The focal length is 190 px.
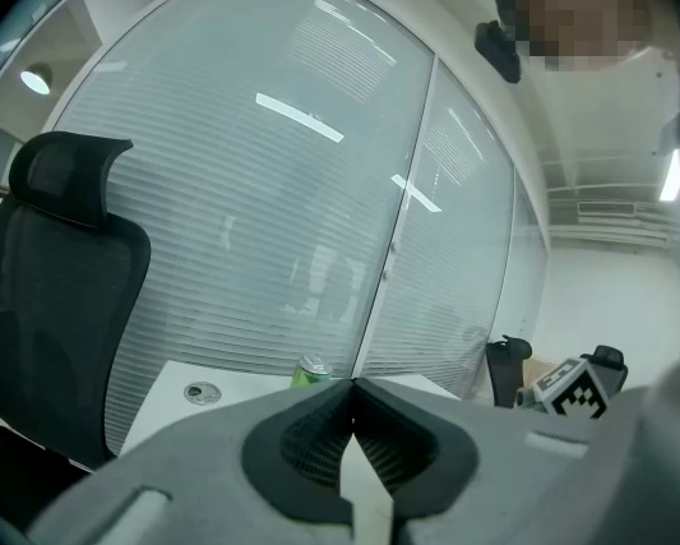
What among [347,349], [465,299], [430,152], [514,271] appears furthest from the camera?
[514,271]

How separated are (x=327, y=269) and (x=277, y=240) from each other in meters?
0.154

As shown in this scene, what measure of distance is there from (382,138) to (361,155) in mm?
116

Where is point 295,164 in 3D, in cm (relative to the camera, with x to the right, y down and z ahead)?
(-11.8, -28.3, 46.8)

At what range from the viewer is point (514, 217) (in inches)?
45.17

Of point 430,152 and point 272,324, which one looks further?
point 430,152

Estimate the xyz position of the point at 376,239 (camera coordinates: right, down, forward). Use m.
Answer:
(0.115, -0.105, 0.594)

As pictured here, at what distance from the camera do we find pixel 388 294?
620mm

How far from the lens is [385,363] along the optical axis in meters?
0.646

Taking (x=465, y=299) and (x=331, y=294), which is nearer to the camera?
(x=331, y=294)

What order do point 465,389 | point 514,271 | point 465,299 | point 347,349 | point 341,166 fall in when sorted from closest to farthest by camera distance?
1. point 341,166
2. point 347,349
3. point 465,299
4. point 465,389
5. point 514,271

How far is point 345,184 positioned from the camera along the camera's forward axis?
53.3 centimetres

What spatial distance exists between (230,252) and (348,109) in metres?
0.547

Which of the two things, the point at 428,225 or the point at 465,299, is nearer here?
the point at 428,225

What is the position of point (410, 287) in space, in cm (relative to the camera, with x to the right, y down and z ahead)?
(25.2, 5.4, 66.4)

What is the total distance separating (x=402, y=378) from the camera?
1.933 ft

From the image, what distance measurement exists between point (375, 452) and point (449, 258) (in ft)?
2.766

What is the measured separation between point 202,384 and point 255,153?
0.519 metres

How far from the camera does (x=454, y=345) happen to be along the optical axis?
85.8 centimetres

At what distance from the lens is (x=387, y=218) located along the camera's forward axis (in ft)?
1.983

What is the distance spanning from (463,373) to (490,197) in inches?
42.95

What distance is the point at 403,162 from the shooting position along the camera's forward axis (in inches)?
24.27

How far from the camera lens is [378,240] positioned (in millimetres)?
597
